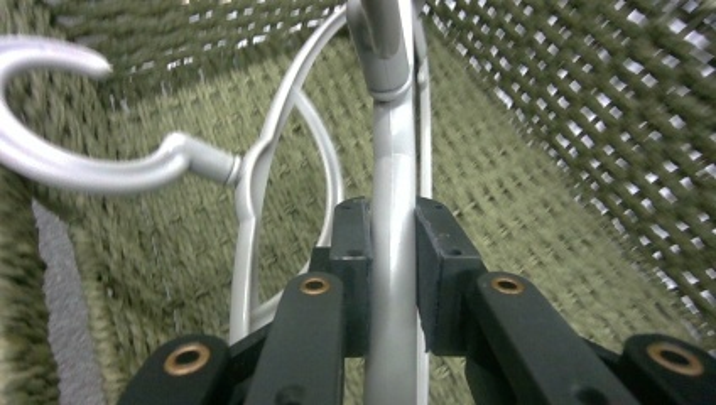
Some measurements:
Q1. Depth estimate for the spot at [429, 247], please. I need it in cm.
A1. The spot at [429, 247] sits about 8.6 centimetres away.

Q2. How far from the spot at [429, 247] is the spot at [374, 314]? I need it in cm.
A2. Roughly 2.2 centimetres.

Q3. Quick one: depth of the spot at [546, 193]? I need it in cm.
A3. It's about 22.7 centimetres away.

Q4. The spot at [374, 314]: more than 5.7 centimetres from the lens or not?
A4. yes

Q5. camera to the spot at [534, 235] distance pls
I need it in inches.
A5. About 8.5 inches from the camera.

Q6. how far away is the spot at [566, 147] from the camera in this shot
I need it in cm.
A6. I'd say 22.8 centimetres.

